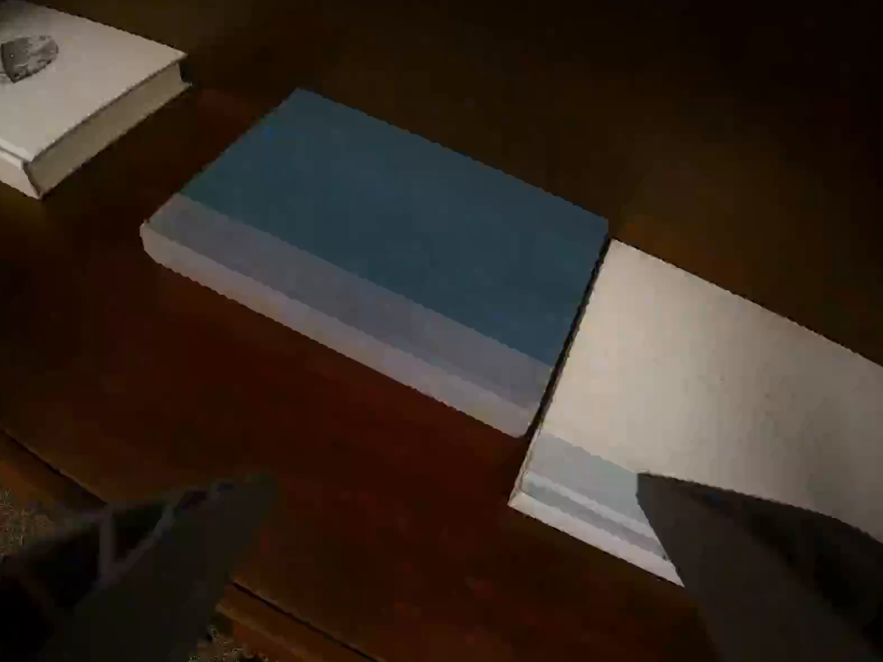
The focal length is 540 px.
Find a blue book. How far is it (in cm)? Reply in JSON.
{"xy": [393, 250], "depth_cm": 31.0}
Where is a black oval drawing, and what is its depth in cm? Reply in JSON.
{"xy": [30, 57], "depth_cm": 36.5}
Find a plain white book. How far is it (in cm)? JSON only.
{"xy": [733, 389], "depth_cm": 30.9}
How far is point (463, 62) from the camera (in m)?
0.317
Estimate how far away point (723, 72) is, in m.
0.261
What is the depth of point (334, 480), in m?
0.263
